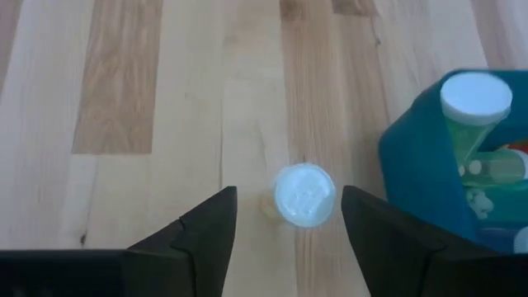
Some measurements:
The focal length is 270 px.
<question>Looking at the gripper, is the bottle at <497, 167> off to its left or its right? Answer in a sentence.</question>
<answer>Horizontally, the bottle at <497, 167> is offset from the gripper to the right.</answer>
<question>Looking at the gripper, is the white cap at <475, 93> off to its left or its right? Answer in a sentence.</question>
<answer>Horizontally, the white cap at <475, 93> is offset from the gripper to the right.</answer>
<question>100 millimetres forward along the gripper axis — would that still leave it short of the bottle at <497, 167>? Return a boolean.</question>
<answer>False</answer>
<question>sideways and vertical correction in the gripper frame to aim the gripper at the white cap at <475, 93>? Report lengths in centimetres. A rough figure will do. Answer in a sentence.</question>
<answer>In the tool frame, pointing the fingers straight at the white cap at <475, 93> calls for a shift of 9 centimetres to the right and 4 centimetres up.</answer>
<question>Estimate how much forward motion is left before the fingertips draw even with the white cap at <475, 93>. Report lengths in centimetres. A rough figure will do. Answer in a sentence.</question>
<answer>The gripper's remaining advance to be level with the white cap at <475, 93> is 3 centimetres.</answer>
